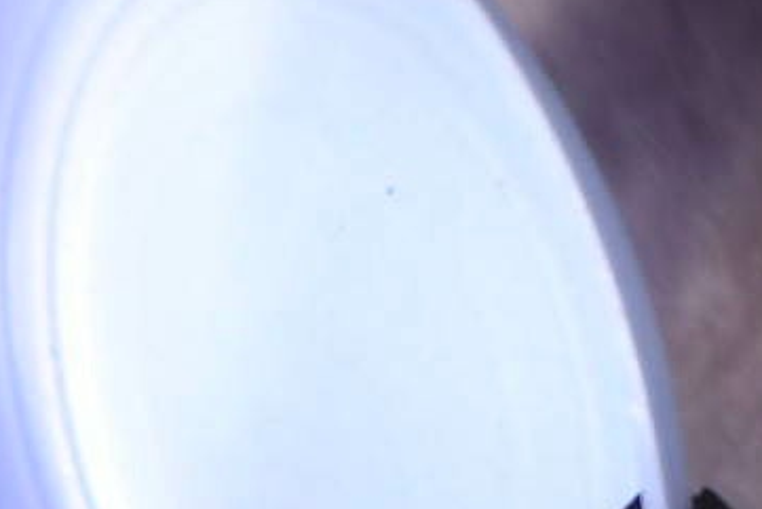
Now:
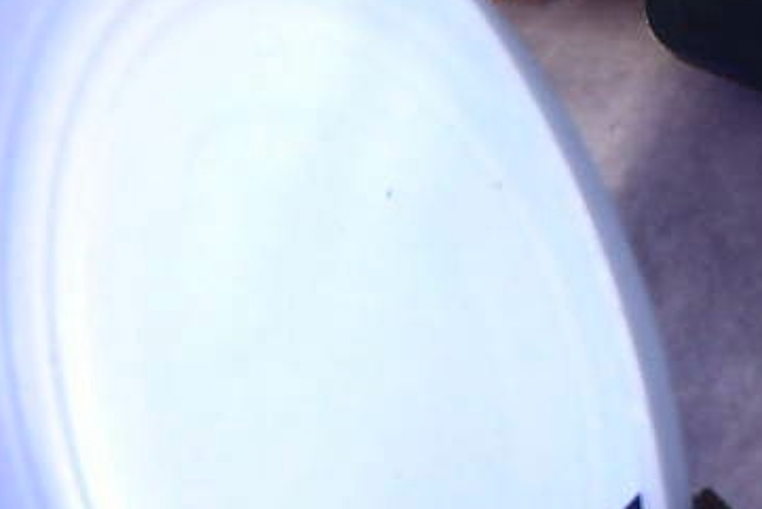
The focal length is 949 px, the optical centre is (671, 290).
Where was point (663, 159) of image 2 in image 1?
[629, 9]
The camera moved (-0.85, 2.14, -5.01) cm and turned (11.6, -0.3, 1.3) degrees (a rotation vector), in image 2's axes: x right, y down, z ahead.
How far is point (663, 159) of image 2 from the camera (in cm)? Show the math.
Match in image 1: (629, 9)
Lens distortion: small
With the camera's turn undone = (629, 9) rotated by (-11.6, 0.3, -1.3) degrees = (631, 210)
Disparity in y = 210 - 159 = 51 px
Pixels from centre = 210 - 290 = -80 px
Depth = (focal length × move down - pixels from centre × move ahead) / disparity = (949 × 2.14 - (-80) × (-5.01)) / 51 = (2030.86 - 400.8) / 51 = 1630.06 / 51 = 32.0 cm
